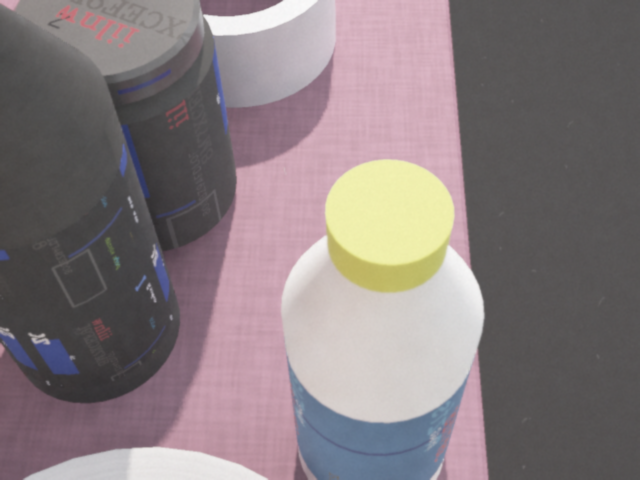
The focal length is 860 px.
Comparing pixel (219, 385) and the bottle @ (380, 329), the more distant object is pixel (219, 385).
Seen from the camera, pixel (246, 159) lies at a depth of 40.6 cm.
Weighing pixel (107, 340) against pixel (615, 342) for camera distance, the nearer is pixel (107, 340).
The camera is separated from pixel (147, 33) by 29.9 cm.
Pixel (266, 38) and the bottle @ (380, 329) sit about 21.5 cm from each other.
In camera coordinates, pixel (266, 38) has a depth of 39.0 cm.
Pixel (26, 127) is at a depth of 22.6 cm.
